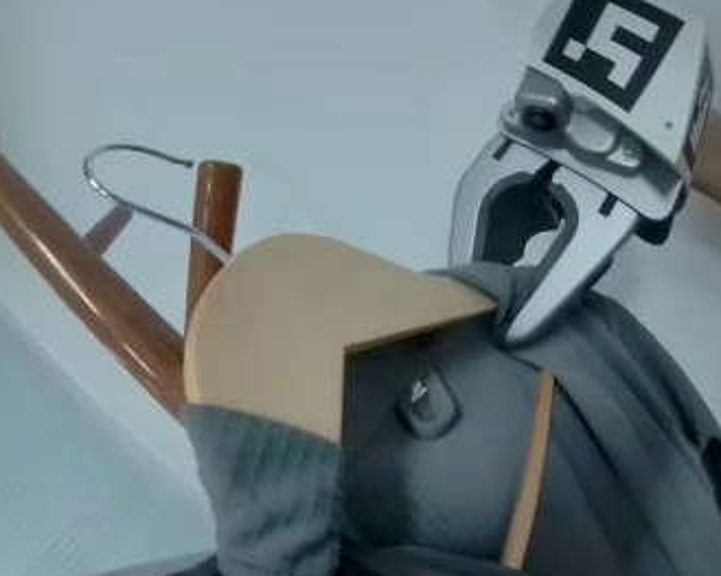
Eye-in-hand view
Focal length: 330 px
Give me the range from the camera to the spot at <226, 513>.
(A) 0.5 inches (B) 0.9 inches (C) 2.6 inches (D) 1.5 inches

(C)

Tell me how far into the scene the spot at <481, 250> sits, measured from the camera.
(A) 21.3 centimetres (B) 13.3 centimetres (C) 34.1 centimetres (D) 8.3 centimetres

(A)

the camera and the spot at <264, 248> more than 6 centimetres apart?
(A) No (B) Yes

(B)

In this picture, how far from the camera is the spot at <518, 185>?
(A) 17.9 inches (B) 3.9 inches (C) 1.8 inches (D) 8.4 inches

(D)

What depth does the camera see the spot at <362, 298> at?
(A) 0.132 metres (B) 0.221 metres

(A)

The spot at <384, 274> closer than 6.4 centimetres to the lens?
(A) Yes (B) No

(B)

